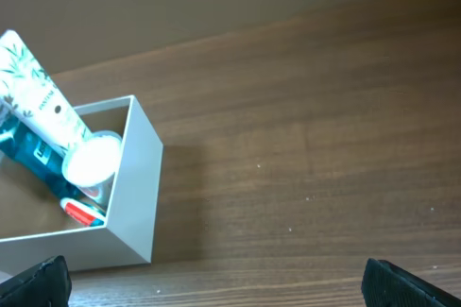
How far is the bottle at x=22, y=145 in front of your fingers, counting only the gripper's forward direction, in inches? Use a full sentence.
In the pointing direction, the distance still to close between the jaws and the bottle at x=22, y=145 is 10.1in.
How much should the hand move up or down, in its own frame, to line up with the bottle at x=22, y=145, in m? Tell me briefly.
The gripper should go 0.062m down.
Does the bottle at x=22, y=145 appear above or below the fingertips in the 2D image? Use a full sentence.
The bottle at x=22, y=145 appears above the fingertips in the 2D image.
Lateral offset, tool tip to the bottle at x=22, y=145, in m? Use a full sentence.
Measured sideways from the fingers, the position of the bottle at x=22, y=145 is 0.238m left.
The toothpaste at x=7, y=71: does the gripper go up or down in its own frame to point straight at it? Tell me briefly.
It's up.
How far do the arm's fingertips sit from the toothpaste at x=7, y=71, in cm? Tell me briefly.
The toothpaste at x=7, y=71 lies roughly 33.5cm from the fingertips.
